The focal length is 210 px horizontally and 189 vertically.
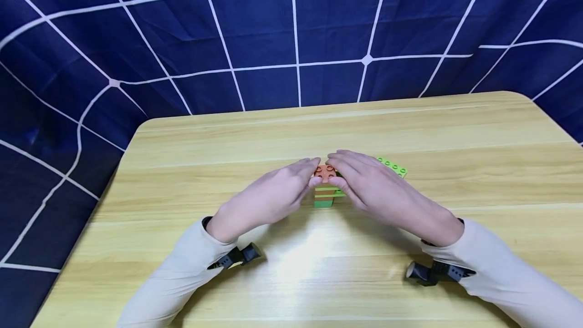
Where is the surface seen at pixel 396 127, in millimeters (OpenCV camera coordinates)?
(249, -88, 471)

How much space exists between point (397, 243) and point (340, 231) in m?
0.094

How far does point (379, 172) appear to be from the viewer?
27.1cm

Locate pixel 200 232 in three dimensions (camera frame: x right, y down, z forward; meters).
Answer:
(-0.100, 0.091, 0.252)

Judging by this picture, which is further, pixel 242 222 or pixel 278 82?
pixel 278 82

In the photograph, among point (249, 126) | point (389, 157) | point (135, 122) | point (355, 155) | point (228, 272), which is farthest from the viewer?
point (135, 122)

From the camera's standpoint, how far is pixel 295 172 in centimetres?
28.0

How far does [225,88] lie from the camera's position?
21.38 inches

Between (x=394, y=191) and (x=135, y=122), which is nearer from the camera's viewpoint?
(x=394, y=191)

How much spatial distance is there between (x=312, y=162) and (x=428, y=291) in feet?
0.890

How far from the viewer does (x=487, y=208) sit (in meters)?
0.363

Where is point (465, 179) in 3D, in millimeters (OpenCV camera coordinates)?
(345, 33, 404)

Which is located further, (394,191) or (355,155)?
(355,155)

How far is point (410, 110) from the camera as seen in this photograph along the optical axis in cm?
51.6

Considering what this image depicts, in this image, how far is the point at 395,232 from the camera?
36.5 cm

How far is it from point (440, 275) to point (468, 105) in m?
0.483

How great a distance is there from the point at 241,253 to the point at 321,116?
0.387 metres

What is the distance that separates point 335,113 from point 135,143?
20.31 inches

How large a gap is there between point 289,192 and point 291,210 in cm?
2.5

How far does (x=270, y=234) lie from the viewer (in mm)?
384

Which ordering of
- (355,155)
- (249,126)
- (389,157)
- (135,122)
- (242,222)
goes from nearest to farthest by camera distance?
1. (242,222)
2. (355,155)
3. (389,157)
4. (249,126)
5. (135,122)

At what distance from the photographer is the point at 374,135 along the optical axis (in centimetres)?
46.1

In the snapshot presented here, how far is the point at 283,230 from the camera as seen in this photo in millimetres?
385
